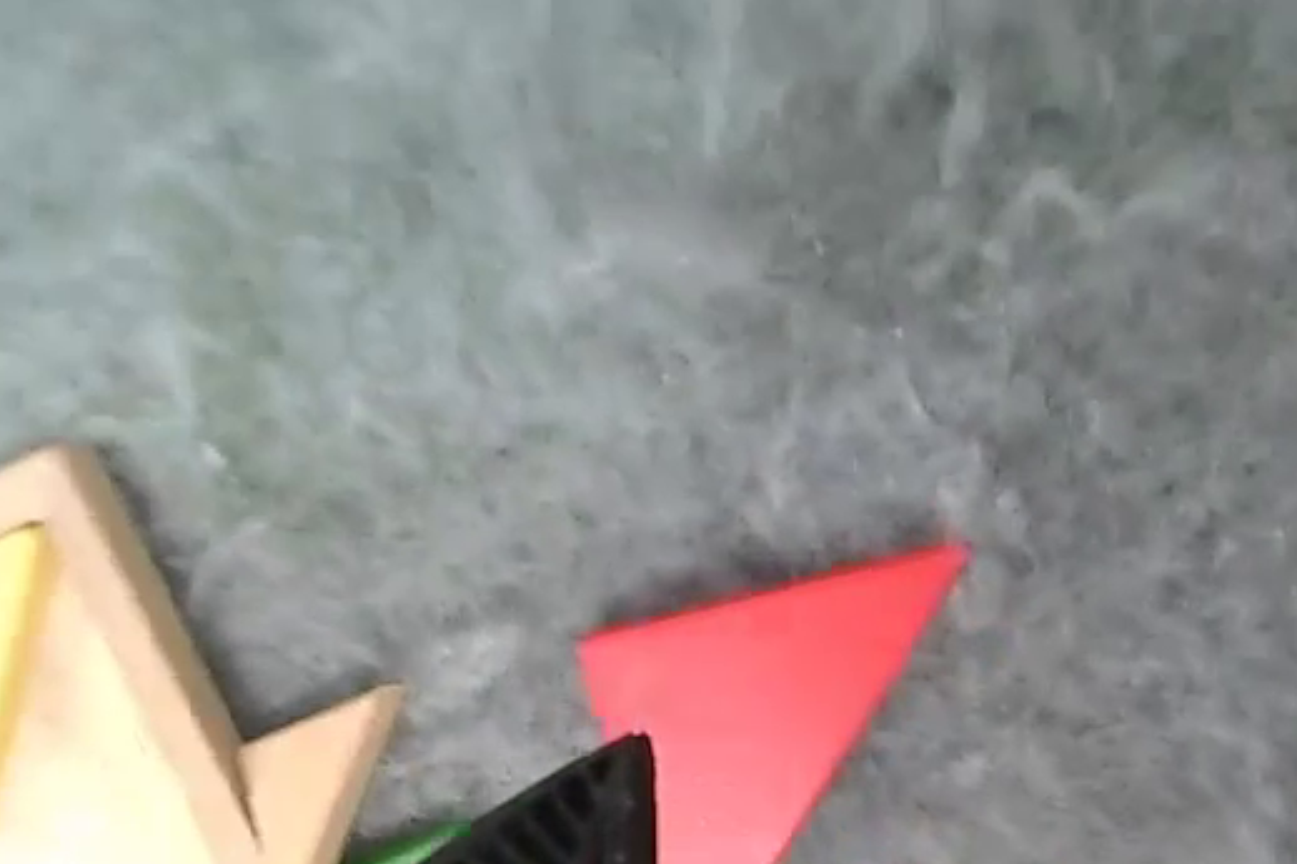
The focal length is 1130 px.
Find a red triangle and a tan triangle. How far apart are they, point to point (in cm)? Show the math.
Red triangle: pixel (764, 707), depth ≈ 18.9 cm
Tan triangle: pixel (314, 785), depth ≈ 20.5 cm
Offset in the image plane ≈ 8.3 cm
Depth offset = 20.5 − 18.9 = 1.6 cm
Total distance = √(offset in the image plane² + depth offset²) = √(8.3² + 1.6²) = 8.5 cm
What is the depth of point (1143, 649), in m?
0.19
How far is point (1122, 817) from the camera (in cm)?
19.5
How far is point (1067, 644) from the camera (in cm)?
19.0
